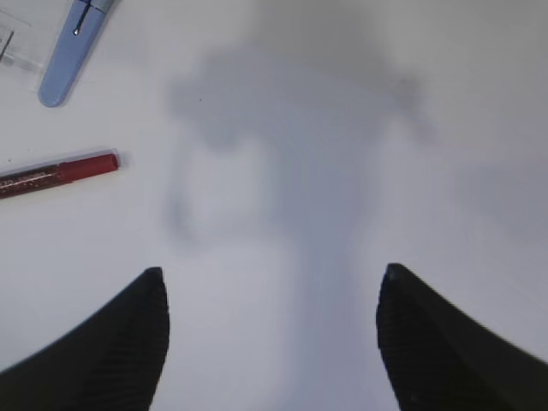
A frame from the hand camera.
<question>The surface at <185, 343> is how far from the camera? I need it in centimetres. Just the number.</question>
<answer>29.4</answer>
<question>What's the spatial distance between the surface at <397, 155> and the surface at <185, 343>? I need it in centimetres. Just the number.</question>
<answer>19.7</answer>
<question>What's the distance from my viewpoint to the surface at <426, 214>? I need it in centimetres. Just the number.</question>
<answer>29.7</answer>
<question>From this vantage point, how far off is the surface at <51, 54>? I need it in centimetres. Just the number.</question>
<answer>26.9</answer>
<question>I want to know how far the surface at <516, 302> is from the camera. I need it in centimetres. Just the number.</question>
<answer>30.7</answer>
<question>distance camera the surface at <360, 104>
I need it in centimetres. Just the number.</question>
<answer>28.7</answer>
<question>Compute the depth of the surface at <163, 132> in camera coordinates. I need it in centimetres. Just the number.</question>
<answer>27.9</answer>
